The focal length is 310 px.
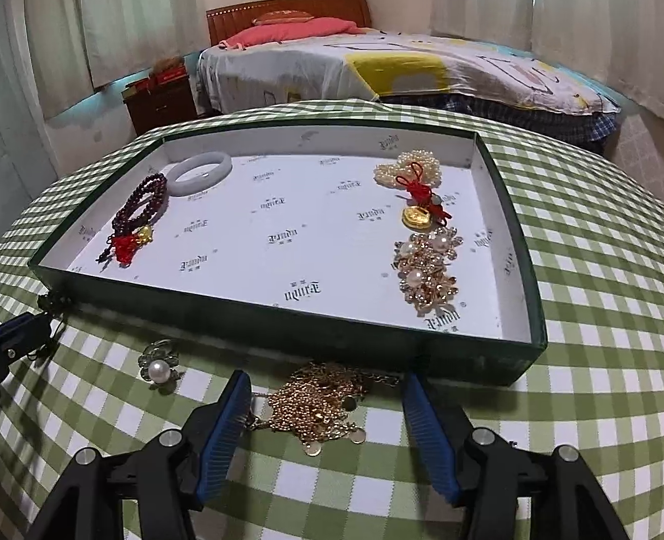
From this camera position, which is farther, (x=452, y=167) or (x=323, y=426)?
(x=452, y=167)

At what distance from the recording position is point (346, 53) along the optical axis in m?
0.467

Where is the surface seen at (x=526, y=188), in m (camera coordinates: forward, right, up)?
(0.230, 0.171, 0.076)

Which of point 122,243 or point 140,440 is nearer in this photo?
point 140,440

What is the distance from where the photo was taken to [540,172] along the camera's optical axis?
255mm

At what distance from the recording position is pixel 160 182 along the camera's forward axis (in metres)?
0.243

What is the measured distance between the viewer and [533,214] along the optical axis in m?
0.203

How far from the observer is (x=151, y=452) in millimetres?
61

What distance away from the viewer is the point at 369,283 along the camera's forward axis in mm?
160

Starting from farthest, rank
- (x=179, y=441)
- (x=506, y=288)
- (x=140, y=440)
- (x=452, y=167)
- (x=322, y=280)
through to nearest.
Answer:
(x=452, y=167) > (x=322, y=280) > (x=506, y=288) > (x=140, y=440) > (x=179, y=441)

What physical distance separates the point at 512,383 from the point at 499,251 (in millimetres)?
74

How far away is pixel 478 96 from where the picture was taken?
561 mm

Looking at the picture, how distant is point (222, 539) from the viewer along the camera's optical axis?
76mm

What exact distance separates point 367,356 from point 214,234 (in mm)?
138

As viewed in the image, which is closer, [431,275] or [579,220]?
[431,275]

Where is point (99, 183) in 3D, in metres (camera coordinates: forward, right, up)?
(0.329, -0.318, 0.129)

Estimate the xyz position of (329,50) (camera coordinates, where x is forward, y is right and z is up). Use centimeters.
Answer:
(53.2, -0.3, 46.2)

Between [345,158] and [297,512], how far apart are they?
25.9 cm

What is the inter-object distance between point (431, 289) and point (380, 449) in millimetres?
76

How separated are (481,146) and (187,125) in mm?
414

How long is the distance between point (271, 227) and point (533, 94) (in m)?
0.881

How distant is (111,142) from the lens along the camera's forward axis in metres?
1.820

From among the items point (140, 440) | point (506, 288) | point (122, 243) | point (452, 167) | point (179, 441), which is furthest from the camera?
point (452, 167)
